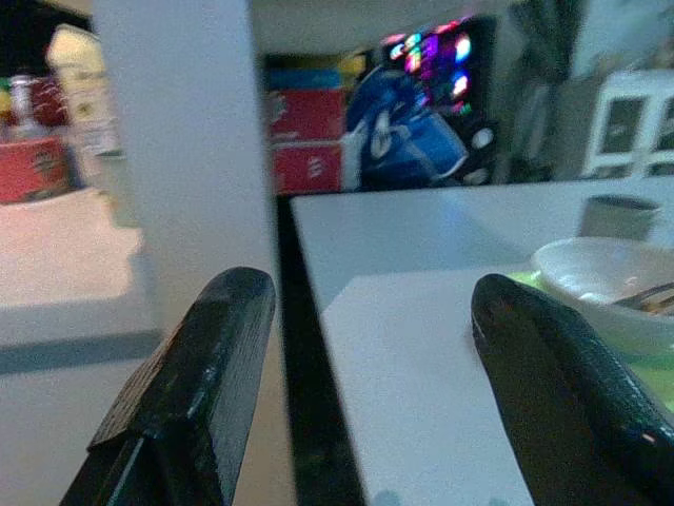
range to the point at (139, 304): 321 millimetres.
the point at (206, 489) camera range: 63 millimetres.
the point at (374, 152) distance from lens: 902 millimetres.
